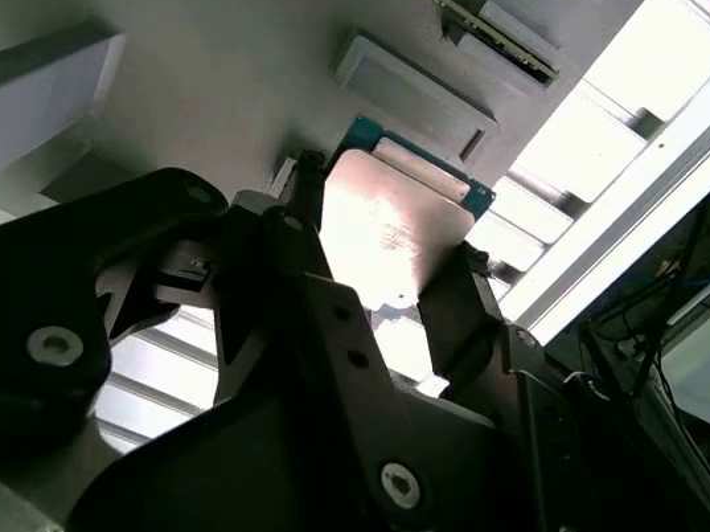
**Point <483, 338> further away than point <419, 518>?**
yep

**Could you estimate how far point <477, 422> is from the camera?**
It's 8.9 centimetres away.

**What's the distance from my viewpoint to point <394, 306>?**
The camera is 15.8 centimetres from point <394, 306>.

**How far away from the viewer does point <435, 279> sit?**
About 15.4 centimetres.

